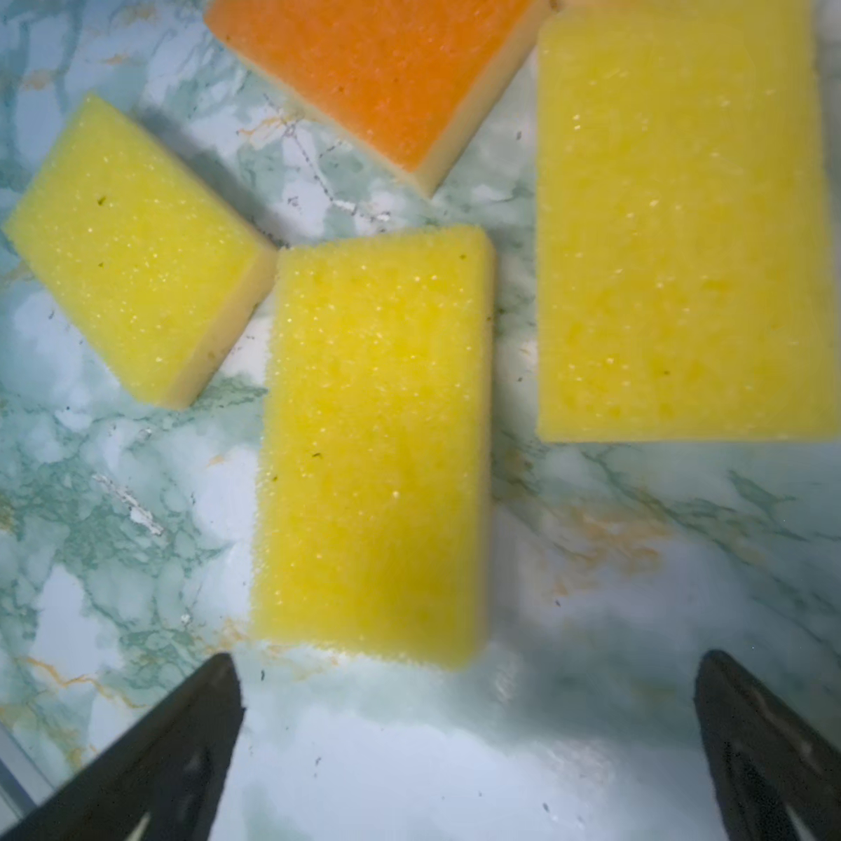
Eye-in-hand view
What move in the plane perpendicular to the gripper's axis makes the tool tip face the yellow rectangular sponge at <688, 322> head-on?
Right 6.0 cm, up 5.3 cm
What's the along-axis gap between the gripper tips and the yellow rectangular sponge at <688, 322>?
5.6 cm
